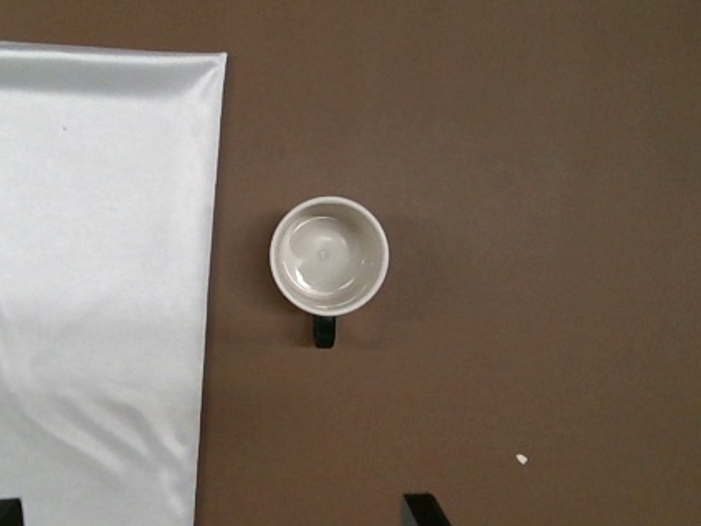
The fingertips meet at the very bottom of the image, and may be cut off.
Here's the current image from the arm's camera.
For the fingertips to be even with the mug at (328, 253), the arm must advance 43 centimetres.
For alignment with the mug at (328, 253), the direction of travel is right.
